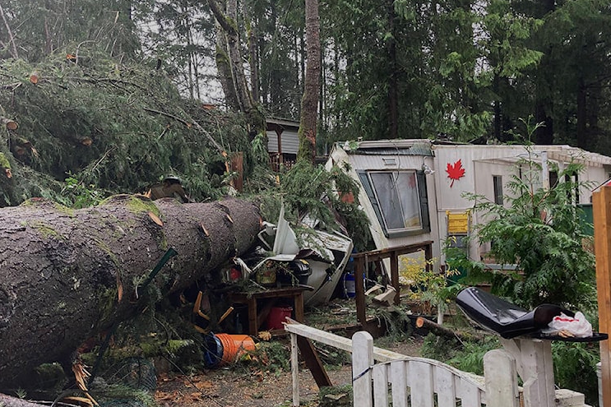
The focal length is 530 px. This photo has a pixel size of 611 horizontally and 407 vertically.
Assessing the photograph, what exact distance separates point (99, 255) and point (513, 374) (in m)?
2.28

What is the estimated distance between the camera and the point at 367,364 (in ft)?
8.71

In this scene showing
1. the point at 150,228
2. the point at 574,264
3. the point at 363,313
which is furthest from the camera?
the point at 363,313

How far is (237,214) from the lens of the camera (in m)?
6.30

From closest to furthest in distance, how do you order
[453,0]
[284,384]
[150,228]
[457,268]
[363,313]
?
1. [457,268]
2. [150,228]
3. [284,384]
4. [363,313]
5. [453,0]

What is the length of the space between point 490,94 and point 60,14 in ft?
37.5

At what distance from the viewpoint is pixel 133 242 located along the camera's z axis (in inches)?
141

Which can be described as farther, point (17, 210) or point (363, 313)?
point (363, 313)

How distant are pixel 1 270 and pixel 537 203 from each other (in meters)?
2.78

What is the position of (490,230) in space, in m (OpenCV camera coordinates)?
(0.98, 0.15, 2.90)

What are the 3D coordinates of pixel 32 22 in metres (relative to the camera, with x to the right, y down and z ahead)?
(-4.63, -3.07, 8.86)

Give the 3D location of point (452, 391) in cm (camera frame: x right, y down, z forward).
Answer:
(58, 74, 211)

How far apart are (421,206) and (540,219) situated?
28.1 ft

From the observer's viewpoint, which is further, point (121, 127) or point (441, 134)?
point (441, 134)

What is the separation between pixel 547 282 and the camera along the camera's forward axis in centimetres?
275

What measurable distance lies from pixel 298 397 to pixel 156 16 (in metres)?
17.8

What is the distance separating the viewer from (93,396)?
10.2 feet

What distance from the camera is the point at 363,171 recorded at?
1040cm

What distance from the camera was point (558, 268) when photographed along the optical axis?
276cm

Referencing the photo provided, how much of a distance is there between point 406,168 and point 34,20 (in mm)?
7432

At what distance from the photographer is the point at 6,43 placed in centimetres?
847

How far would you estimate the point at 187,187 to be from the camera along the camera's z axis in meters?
6.46

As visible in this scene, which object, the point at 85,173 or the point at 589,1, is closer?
the point at 85,173
